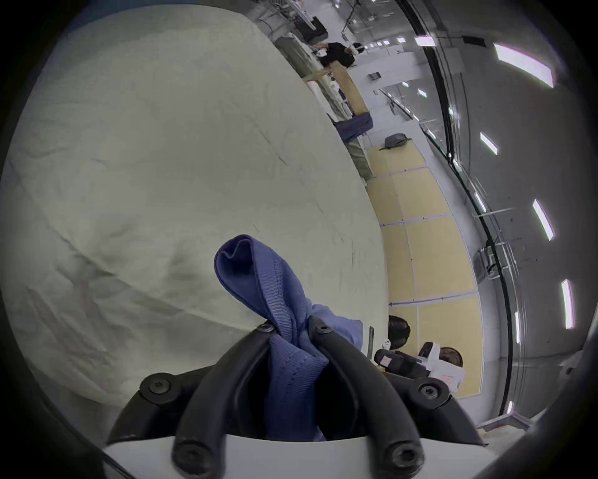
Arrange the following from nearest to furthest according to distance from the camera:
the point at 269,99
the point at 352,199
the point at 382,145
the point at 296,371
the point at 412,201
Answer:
the point at 296,371 → the point at 269,99 → the point at 352,199 → the point at 412,201 → the point at 382,145

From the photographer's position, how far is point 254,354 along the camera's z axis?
6.7 cm

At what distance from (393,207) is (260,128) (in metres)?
2.299

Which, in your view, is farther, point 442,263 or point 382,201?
point 382,201

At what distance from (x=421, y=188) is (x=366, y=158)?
3.026ft

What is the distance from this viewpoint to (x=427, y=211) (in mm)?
1846

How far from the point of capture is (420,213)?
1.896 meters

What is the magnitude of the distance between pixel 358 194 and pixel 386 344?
0.992 meters

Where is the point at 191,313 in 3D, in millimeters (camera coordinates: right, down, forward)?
(-114, 77, 155)

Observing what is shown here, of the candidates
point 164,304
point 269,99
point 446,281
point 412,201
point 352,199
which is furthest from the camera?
point 412,201

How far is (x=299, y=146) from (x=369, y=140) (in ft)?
12.178

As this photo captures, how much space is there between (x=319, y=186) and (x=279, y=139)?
0.178 m

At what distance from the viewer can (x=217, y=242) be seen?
0.201 meters

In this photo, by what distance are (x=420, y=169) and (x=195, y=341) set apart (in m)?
3.108

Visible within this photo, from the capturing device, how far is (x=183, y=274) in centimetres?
15.7

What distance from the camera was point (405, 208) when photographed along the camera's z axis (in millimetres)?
2042

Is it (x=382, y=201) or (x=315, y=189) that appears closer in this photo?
(x=315, y=189)

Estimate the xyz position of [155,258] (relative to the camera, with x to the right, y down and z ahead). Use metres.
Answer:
(-0.139, 0.017, 0.135)

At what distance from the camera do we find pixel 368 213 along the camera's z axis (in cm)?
109.9

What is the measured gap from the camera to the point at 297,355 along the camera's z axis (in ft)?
0.217

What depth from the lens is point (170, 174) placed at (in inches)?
6.10

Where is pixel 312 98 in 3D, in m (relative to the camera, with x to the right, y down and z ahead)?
(0.064, -0.666, 0.656)

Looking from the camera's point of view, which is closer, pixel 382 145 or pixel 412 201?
pixel 412 201
